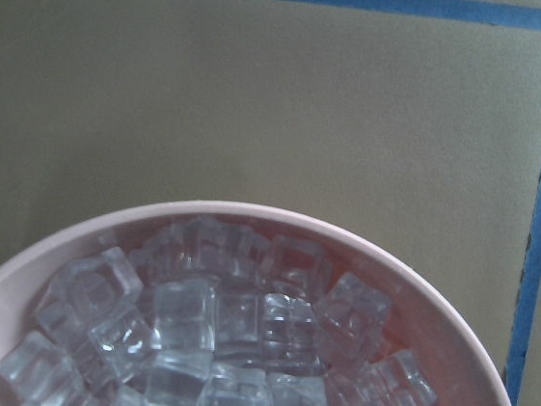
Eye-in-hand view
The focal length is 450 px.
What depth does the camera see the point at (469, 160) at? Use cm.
It's roughly 22.9 cm from the lens.
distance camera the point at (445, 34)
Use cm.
I'd say 22.1 cm.
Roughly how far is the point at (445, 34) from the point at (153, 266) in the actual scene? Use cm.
About 17.7 cm.
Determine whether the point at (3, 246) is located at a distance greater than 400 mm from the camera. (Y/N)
N.
